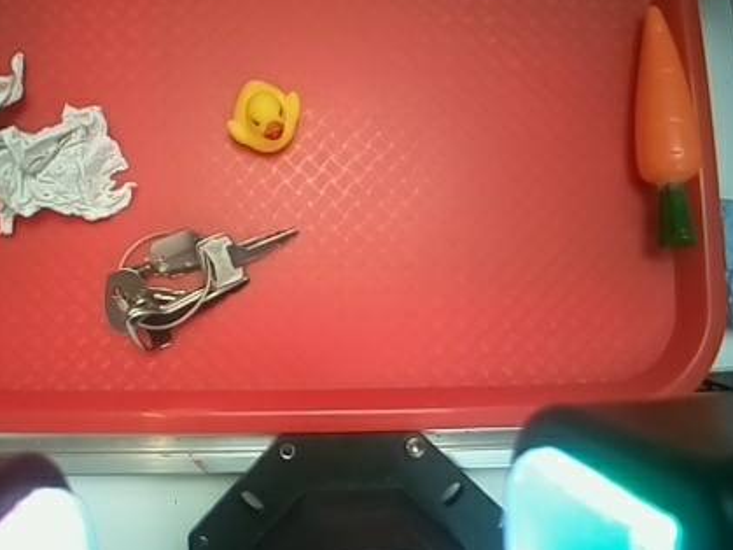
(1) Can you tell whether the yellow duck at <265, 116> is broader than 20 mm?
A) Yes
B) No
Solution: A
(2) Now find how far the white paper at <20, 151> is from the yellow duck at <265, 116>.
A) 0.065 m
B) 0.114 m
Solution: B
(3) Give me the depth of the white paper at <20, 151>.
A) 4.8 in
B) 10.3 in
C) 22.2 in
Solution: B
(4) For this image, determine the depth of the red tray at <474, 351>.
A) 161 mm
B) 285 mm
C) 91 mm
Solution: B
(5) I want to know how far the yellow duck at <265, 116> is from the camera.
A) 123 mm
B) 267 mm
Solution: B
